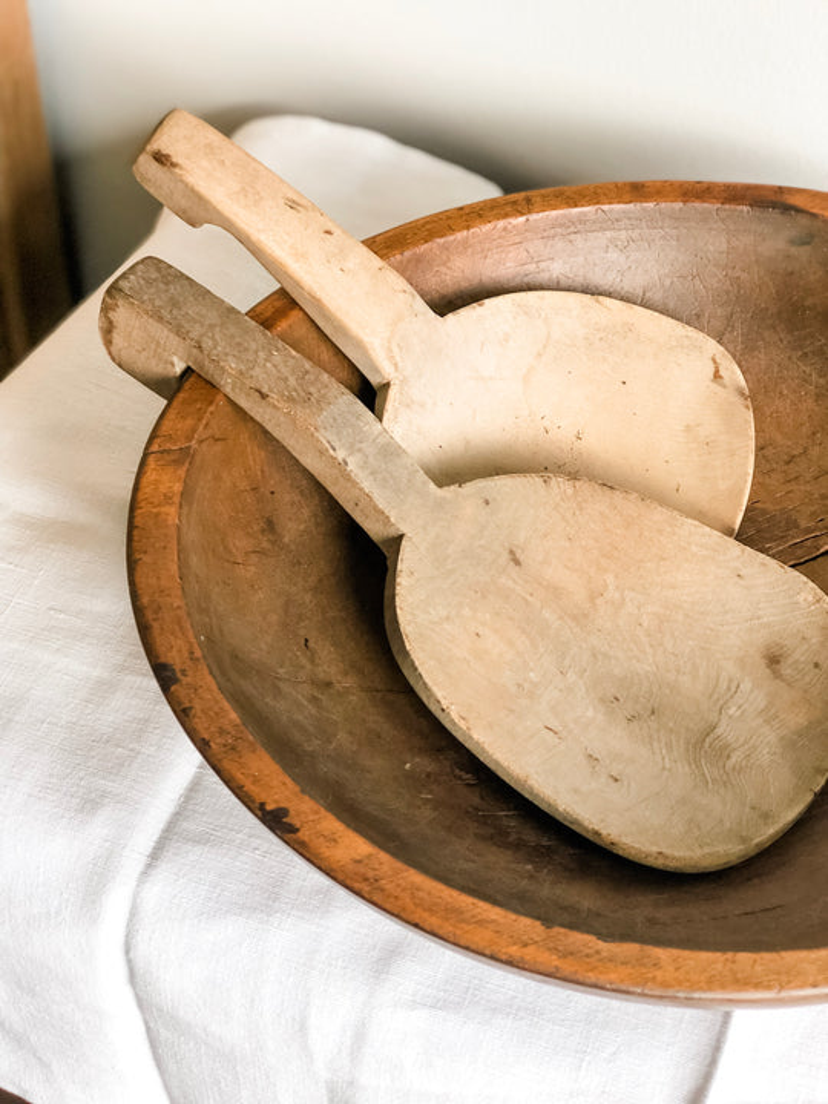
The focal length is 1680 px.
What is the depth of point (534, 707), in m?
0.454
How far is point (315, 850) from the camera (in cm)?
37.8
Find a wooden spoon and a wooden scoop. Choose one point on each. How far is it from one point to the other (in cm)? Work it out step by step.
Wooden spoon: at (485, 350), depth ≈ 49.8 cm
Wooden scoop: at (549, 609), depth ≈ 47.0 cm
Difference across the image ≈ 7.8 cm
Depth difference = 49.8 − 47.0 = 2.8 cm
Straight-line distance = √(difference across the image² + depth difference²) = √(7.8² + 2.8²) = 8.3 cm
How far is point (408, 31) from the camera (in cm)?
60.7
